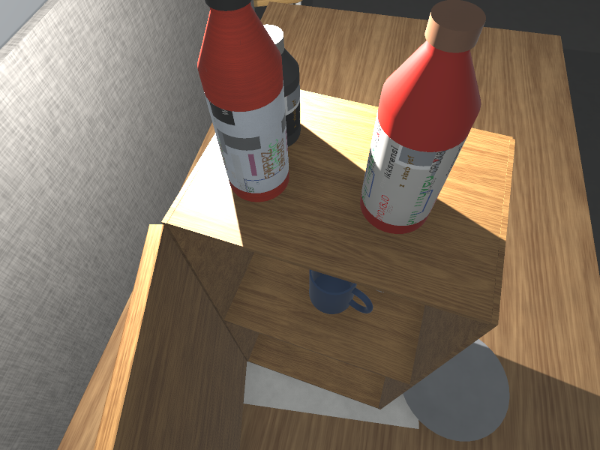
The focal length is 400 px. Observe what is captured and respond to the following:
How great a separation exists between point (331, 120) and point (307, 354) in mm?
612

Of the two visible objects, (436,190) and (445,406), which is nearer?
(436,190)

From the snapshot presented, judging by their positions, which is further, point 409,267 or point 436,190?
point 409,267

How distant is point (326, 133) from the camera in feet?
1.417

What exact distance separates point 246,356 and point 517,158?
0.958 meters

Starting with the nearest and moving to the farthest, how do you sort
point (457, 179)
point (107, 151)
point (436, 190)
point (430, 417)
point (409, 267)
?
point (436, 190), point (409, 267), point (457, 179), point (430, 417), point (107, 151)

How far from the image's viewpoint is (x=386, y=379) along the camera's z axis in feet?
2.757

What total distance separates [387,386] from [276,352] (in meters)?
0.253

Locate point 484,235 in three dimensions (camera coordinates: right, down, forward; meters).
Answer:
(0.169, 0.010, 0.364)

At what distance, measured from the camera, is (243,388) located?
33.33 inches

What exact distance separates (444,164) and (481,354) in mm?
745

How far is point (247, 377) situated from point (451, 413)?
439 mm

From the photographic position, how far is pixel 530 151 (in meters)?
1.197

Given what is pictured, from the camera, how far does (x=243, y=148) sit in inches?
12.67

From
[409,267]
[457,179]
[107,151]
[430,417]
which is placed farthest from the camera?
[107,151]

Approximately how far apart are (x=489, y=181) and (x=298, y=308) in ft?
1.177

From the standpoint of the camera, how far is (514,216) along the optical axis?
1.081m

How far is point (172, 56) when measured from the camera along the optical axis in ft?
3.631

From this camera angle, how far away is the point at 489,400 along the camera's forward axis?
0.838 metres

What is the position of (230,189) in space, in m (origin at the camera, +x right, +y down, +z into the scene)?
(-0.069, -0.035, 0.396)

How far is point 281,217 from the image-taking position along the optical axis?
1.241 feet

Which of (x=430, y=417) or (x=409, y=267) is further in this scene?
(x=430, y=417)

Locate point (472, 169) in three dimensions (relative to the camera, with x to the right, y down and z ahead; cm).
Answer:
(17.6, -5.7, 40.4)
